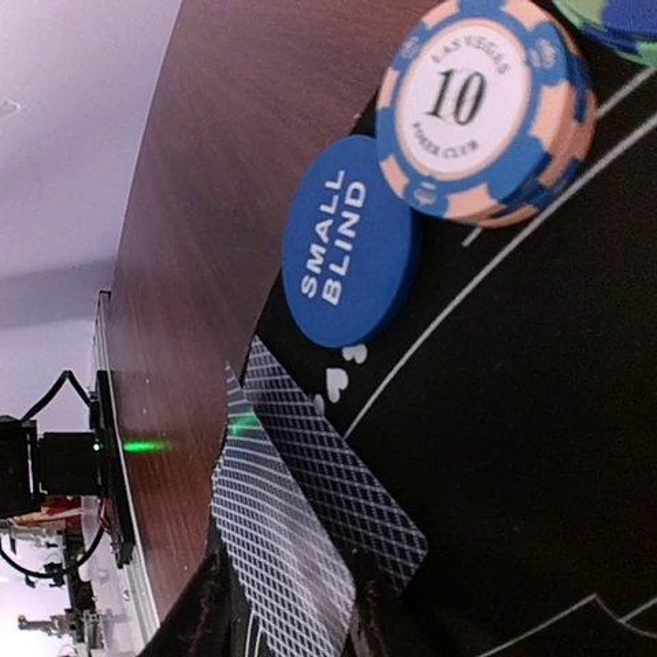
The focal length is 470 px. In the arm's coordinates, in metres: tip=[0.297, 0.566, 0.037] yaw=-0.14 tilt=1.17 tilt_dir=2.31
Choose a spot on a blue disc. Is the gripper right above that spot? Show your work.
Blue disc: pixel (351, 242)
Where the gripper would land: (345, 562)
Gap right in the image ≈ 0.016 m
Gap up in the image ≈ 0.071 m
Image right, in the arm's axes = (cos(yaw), sin(yaw)) = (cos(-0.14), sin(-0.14)) = (0.990, -0.140)
Image up, in the arm's axes = (-sin(yaw), cos(yaw)) = (0.140, 0.990)
Move = gap right × image right + gap up × image up = 0.016 × (0.990, -0.140) + 0.071 × (0.140, 0.990) = (0.026, 0.068) m
Target = tip + move = (0.297, 0.566) + (0.026, 0.068) = (0.323, 0.634) m
Length of the move = √(0.026² + 0.068²) = 0.073 m
Lined up (within 0.02 m)? 0.073 ≥ 0.02, so no
